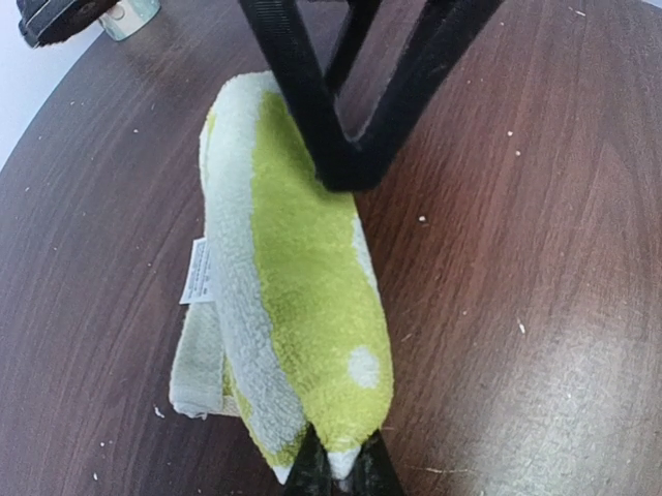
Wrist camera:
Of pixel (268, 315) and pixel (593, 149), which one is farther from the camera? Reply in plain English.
Comparing pixel (593, 149) with pixel (268, 315), the object at greater depth is pixel (593, 149).
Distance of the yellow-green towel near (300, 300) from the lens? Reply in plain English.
The yellow-green towel near (300, 300) has a depth from the camera of 0.087 m.
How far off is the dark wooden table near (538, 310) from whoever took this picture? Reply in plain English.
Measured from the camera, the dark wooden table near (538, 310) is 0.114 m away.
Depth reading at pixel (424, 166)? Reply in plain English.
The camera is separated from pixel (424, 166) by 0.146 m.
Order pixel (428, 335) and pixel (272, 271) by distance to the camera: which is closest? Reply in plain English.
Comparing how far pixel (428, 335) and pixel (272, 271) are from the camera, the nearer is pixel (272, 271).
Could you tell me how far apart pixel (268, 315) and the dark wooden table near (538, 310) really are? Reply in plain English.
The real-world distance between pixel (268, 315) and the dark wooden table near (538, 310) is approximately 0.096 m.
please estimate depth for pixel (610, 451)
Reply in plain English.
The z-distance from the camera to pixel (610, 451) is 0.087 m.
